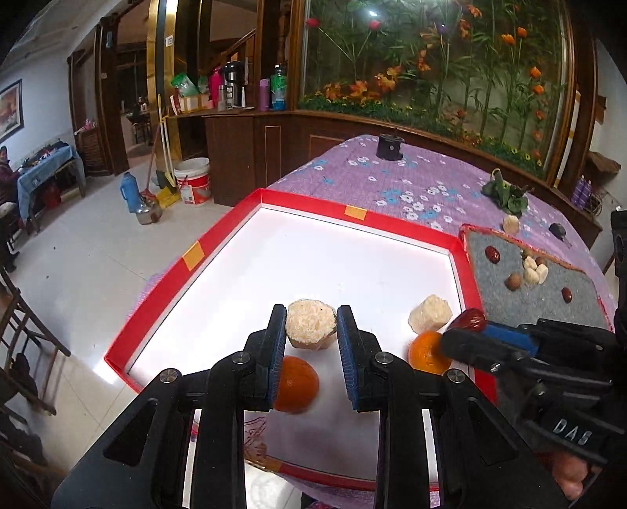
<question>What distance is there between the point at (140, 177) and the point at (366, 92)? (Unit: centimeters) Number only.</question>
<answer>263.0</answer>
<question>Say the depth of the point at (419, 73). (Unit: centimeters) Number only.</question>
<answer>99.0</answer>
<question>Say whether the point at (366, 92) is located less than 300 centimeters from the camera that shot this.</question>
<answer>Yes</answer>
